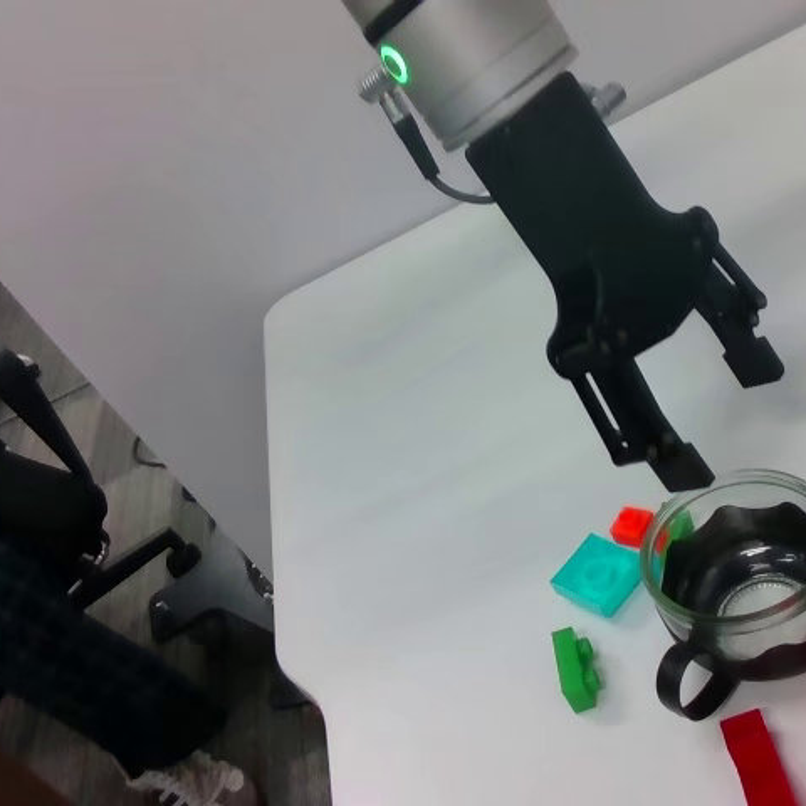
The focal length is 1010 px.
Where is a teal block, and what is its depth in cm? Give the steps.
Pixel: (598, 578)
Edge pixels: (578, 604), (620, 547)
Size in pixels = √((620 - 578)² + (604 - 547)²) = 71 px
Physical size ≈ 3.1 cm
Distance = focal length · physical size / size in pixels = 1010 · 3.1 / 71 = 44.1 cm
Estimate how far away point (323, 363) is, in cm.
70.9
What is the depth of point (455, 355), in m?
0.643
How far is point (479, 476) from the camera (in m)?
0.545
